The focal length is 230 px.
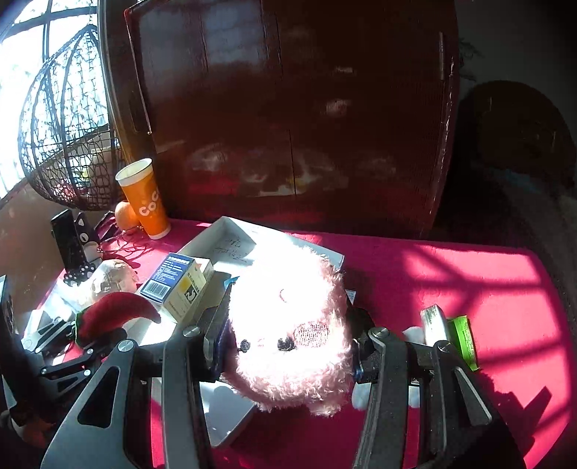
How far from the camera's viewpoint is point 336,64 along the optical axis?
24.2 cm

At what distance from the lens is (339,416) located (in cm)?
18.7

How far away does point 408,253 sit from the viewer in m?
0.362

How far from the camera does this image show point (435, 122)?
0.826 feet

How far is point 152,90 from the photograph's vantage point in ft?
1.015

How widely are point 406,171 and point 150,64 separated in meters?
0.495

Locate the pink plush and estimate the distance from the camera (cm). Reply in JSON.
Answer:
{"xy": [287, 326], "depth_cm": 7.6}

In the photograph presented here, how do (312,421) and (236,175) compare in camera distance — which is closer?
(312,421)

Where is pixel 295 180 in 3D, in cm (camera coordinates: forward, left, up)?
(38.0, -1.3, 9.2)

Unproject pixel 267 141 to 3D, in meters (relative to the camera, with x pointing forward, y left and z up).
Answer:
(0.345, 0.033, 0.149)

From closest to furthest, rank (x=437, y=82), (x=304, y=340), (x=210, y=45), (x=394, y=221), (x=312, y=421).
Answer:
1. (x=304, y=340)
2. (x=312, y=421)
3. (x=437, y=82)
4. (x=210, y=45)
5. (x=394, y=221)

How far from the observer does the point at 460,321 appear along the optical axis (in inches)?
9.25

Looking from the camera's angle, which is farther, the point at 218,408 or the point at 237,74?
the point at 237,74

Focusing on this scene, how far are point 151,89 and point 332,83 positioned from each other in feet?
1.094

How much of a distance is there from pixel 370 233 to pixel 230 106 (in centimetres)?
33.5

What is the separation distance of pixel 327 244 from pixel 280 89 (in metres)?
0.272

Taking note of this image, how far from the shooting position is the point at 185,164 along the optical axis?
1.337ft

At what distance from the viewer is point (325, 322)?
0.246 feet
